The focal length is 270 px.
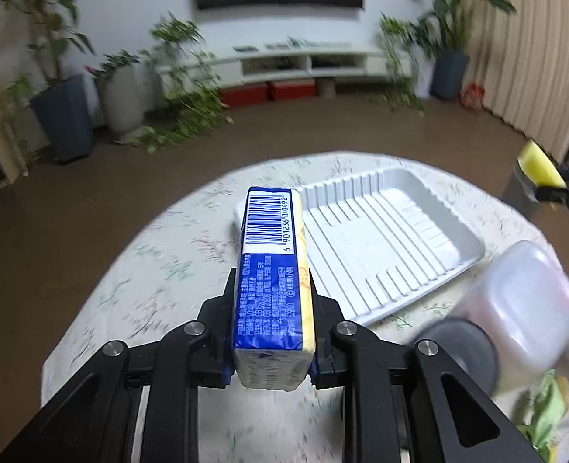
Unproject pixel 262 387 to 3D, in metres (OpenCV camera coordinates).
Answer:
(-0.008, 0.063, 0.097)

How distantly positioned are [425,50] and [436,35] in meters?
0.396

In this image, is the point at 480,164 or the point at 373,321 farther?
the point at 480,164

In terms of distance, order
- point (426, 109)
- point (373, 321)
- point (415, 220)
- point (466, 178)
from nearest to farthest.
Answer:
point (373, 321)
point (415, 220)
point (466, 178)
point (426, 109)

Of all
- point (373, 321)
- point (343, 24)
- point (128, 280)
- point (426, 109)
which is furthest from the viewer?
point (426, 109)

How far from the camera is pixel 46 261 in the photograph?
831 millimetres

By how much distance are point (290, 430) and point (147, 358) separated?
0.176m

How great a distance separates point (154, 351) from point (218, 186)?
0.346 m

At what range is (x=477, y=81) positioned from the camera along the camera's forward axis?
202.8 cm

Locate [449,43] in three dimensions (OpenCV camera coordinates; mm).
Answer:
(1632, -1732, 1749)

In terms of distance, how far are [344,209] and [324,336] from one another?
0.295 metres

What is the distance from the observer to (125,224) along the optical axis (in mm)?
994

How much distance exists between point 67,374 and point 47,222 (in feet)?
4.212

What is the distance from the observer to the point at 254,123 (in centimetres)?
157.5

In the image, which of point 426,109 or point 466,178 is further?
point 426,109

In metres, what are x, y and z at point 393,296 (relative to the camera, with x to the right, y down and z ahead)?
(0.116, 0.070, 0.268)

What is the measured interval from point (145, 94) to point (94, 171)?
0.650m

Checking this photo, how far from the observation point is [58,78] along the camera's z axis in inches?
40.59

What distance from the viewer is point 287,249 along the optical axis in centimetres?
8.9

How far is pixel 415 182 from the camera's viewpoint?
36.3cm

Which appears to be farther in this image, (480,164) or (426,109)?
(426,109)

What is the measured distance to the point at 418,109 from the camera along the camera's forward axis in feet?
6.151

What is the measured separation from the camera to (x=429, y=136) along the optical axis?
153.6 cm
